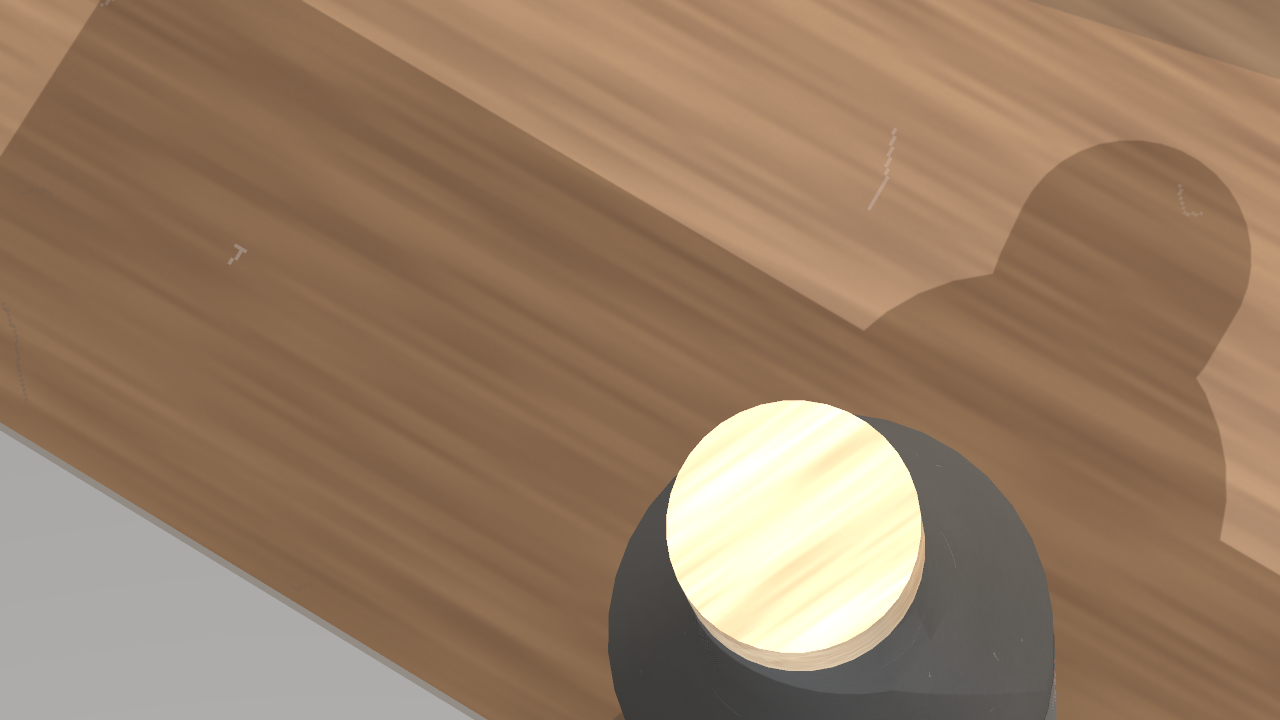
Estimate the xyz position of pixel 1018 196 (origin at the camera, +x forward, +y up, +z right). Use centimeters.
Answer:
(86.6, 2.7, 6.2)

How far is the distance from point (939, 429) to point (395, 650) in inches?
3.73

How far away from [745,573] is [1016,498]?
0.779ft

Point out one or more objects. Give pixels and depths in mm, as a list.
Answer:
- bottle [830, 582]: 624 mm

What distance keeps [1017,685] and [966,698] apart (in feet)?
0.048

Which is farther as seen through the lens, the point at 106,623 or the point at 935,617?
the point at 935,617

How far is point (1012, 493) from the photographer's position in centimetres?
85.7

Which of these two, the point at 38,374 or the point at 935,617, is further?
the point at 38,374

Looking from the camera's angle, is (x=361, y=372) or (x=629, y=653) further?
(x=361, y=372)

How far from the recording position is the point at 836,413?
0.627 meters

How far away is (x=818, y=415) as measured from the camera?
62.7 cm

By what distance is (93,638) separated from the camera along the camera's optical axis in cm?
58.7

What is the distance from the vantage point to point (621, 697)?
2.346 ft

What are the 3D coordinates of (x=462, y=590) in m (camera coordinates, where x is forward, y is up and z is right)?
(0.862, -0.037, -0.029)

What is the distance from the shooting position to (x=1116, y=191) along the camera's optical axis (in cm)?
86.5

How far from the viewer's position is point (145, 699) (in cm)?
58.5

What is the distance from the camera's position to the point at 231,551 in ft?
2.841

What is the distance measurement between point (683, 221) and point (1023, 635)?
18.2cm
